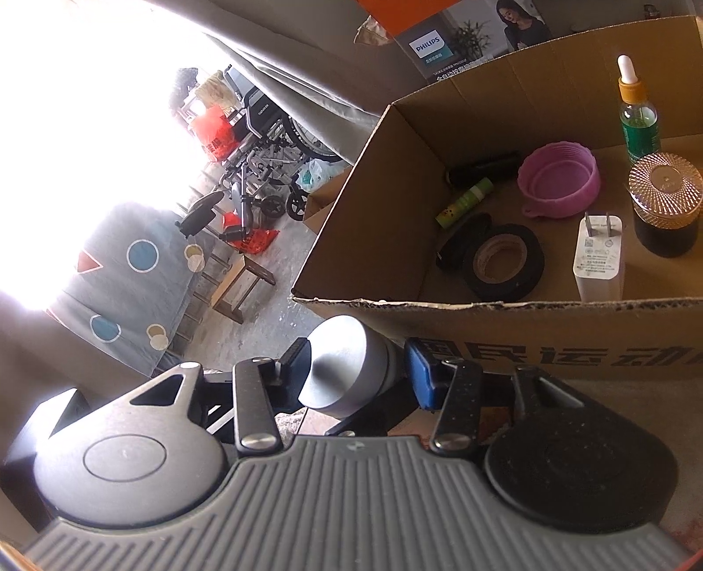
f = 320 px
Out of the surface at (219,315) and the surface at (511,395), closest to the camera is the surface at (511,395).
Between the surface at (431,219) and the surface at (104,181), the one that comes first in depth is the surface at (431,219).
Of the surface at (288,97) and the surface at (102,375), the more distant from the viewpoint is the surface at (288,97).
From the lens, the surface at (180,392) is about 71 mm away.
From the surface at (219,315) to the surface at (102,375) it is 1180 mm.
